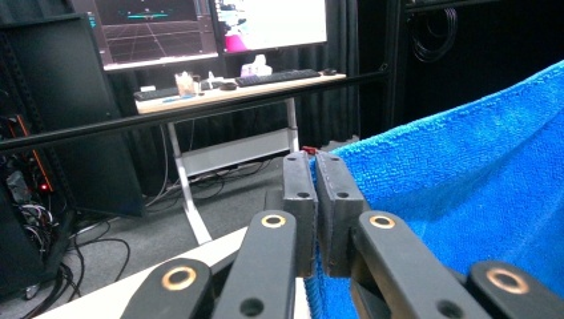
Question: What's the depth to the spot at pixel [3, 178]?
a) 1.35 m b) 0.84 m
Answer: a) 1.35 m

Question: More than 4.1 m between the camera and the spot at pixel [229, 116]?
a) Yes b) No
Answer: b) No

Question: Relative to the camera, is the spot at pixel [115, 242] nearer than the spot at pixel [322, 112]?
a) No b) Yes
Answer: b) Yes

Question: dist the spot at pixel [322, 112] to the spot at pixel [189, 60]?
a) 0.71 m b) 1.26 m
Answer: b) 1.26 m

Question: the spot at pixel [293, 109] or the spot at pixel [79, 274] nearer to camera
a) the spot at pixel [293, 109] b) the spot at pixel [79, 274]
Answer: b) the spot at pixel [79, 274]

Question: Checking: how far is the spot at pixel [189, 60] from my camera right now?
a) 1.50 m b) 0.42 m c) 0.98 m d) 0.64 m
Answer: a) 1.50 m

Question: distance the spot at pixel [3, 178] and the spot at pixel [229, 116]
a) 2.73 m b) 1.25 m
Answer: b) 1.25 m

